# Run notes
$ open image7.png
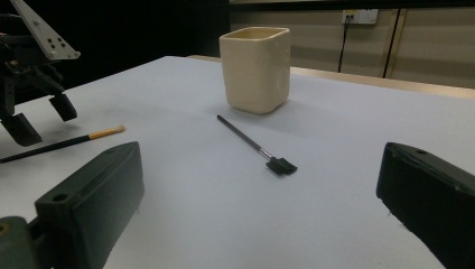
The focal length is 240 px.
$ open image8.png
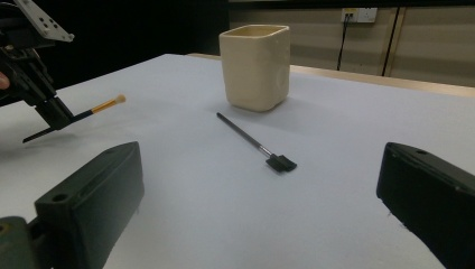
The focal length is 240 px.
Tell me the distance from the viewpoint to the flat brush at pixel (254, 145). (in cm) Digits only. 29.8
